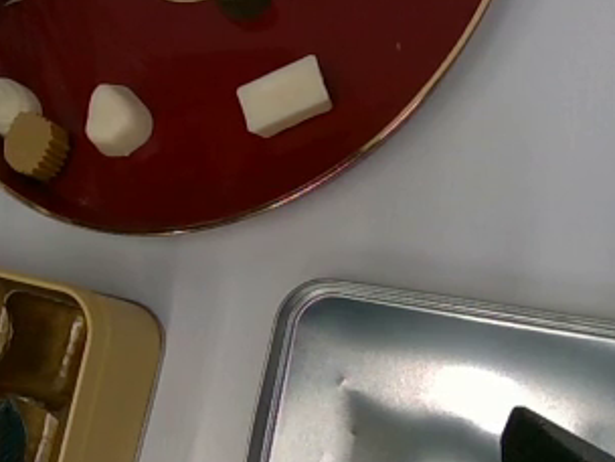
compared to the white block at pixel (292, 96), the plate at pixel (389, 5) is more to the right in this shot.
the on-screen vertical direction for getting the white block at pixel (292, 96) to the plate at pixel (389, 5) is up
